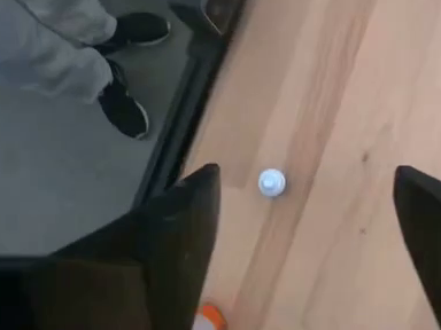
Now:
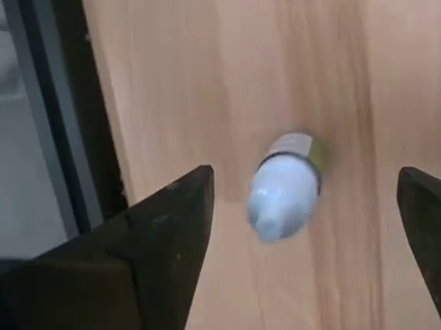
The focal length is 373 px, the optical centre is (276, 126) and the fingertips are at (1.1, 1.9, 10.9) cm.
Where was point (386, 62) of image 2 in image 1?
[327, 164]
